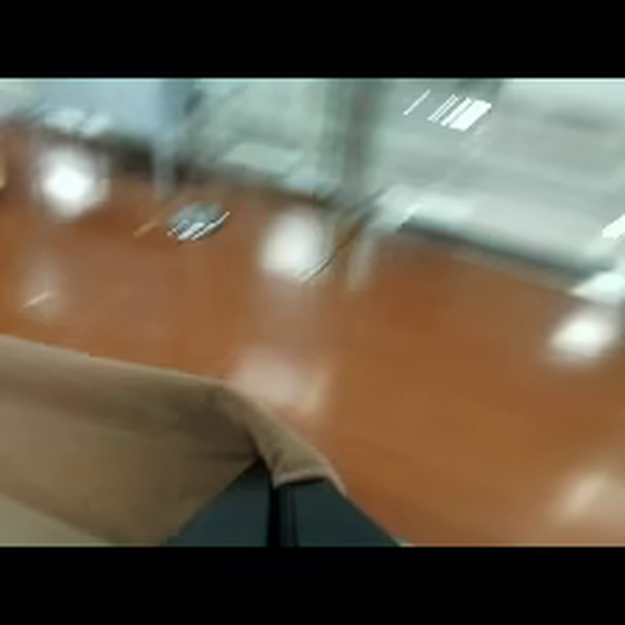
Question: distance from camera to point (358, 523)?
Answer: 5.6 inches

